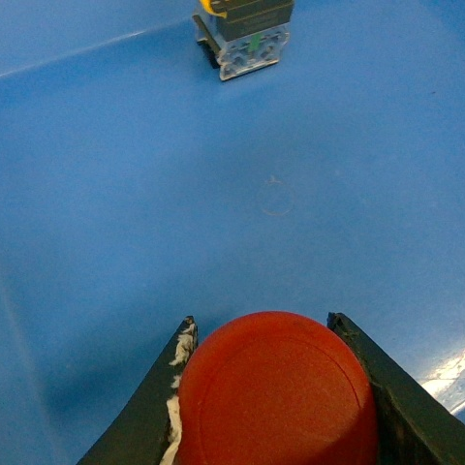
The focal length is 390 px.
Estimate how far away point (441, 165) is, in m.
0.177
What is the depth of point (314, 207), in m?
0.164
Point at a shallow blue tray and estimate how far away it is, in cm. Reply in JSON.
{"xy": [108, 193], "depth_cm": 15.9}
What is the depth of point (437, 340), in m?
0.149
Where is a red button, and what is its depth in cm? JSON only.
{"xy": [275, 392], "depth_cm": 7.0}
